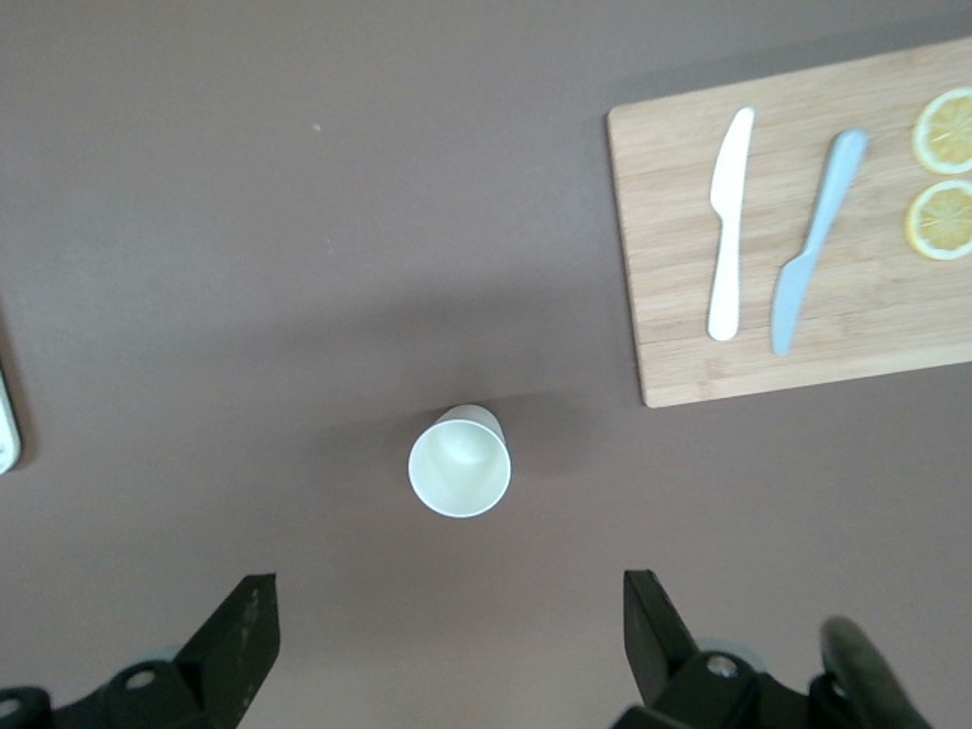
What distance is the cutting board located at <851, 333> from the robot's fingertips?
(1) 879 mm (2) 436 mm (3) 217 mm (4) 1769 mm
(2) 436 mm
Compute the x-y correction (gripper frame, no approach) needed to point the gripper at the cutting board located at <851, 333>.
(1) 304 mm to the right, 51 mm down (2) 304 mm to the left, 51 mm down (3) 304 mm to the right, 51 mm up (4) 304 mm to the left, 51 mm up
(3) 304 mm to the right, 51 mm up
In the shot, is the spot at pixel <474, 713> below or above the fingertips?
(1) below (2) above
(1) below
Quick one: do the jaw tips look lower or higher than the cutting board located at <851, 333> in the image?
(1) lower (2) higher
(1) lower
